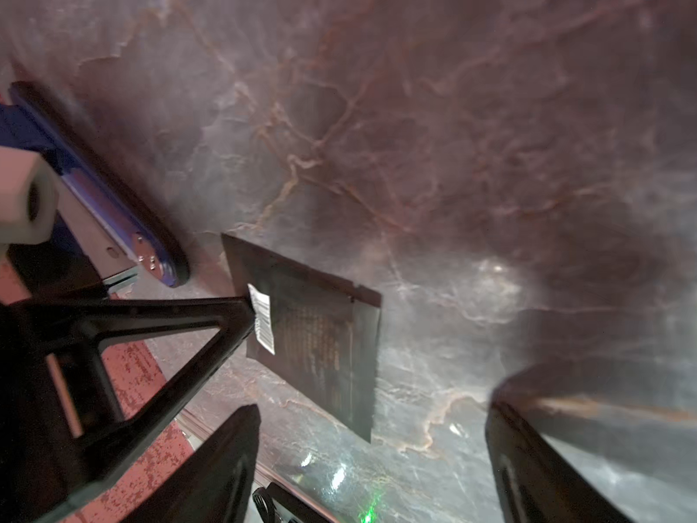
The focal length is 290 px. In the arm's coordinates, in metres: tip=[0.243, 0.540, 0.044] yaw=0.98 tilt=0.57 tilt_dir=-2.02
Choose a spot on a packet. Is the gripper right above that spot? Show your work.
Packet: at (318, 335)
Going straight down, the gripper lands at: (407, 365)
Offset right in the picture ≈ -0.045 m
Offset up in the picture ≈ -0.007 m, ignoring height (the point only appears above the landing spot because of the viewpoint)
Picture right, in the arm's axes = (cos(yaw), sin(yaw)) = (cos(0.98), sin(0.98)) = (0.557, 0.830)
Picture up, in the arm's axes = (-sin(yaw), cos(yaw)) = (-0.830, 0.557)
Move = offset right · picture right + offset up · picture up = -0.045 · (0.557, 0.830) + (-0.007) · (-0.830, 0.557) = (-0.019, -0.041) m
Goal = tip + move = (0.243, 0.540) + (-0.019, -0.041) = (0.224, 0.499) m
Length of the move = √((-0.019)² + (-0.041)²) = 0.045 m
Lined up (within 0.02 m)? 0.045 ≥ 0.02, so no
